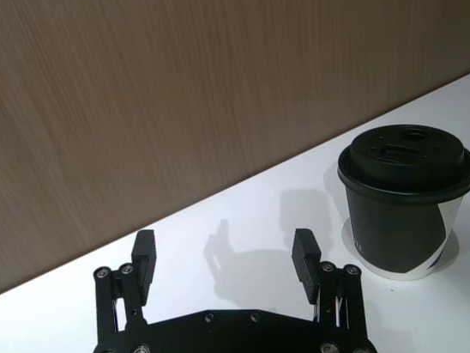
**Question:** Please work out how wide the black cup is. Give it in metres.
**Answer:** Approx. 0.086 metres.

**Question:** The black cup is how far from the camera (metres)?
**Answer:** Approx. 0.216 metres.

